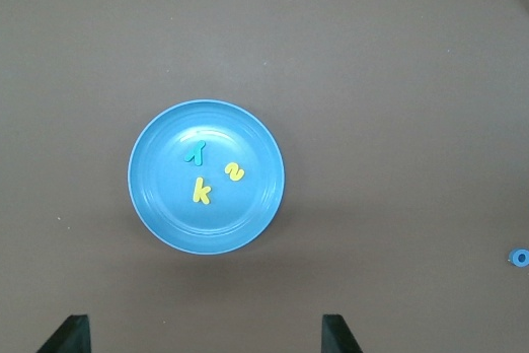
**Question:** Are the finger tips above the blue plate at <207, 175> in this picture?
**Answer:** no

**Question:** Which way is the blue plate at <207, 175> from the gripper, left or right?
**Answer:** left

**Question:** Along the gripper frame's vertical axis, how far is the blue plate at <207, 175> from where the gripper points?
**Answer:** up by 1.2 inches

